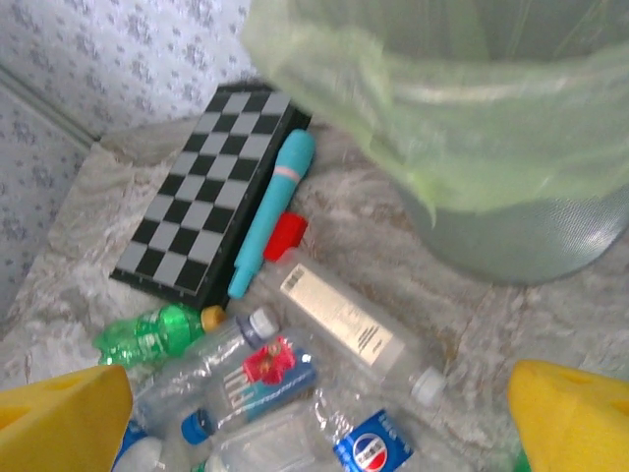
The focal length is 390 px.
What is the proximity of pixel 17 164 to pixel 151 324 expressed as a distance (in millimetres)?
517

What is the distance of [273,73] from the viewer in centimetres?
17.1

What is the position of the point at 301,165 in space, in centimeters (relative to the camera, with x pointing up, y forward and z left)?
(9.3, 50.8, 1.9)

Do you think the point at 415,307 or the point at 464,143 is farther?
the point at 415,307

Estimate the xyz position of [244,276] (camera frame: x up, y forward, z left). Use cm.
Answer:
(-4.9, 46.9, 8.7)

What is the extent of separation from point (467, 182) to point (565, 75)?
6.8 cm

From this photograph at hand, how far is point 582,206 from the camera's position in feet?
0.701

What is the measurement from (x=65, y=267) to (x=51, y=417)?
27.07 inches

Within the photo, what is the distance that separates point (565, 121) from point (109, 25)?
2.135 feet

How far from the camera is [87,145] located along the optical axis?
0.818m

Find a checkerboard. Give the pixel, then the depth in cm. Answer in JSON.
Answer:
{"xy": [207, 197], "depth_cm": 52.8}

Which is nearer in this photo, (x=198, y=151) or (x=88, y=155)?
(x=198, y=151)

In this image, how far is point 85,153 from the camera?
0.826m

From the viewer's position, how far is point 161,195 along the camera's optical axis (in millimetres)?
569

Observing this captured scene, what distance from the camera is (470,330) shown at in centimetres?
36.7

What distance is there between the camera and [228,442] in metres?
0.352

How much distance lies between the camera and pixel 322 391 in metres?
0.334

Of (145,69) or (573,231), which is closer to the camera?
(573,231)
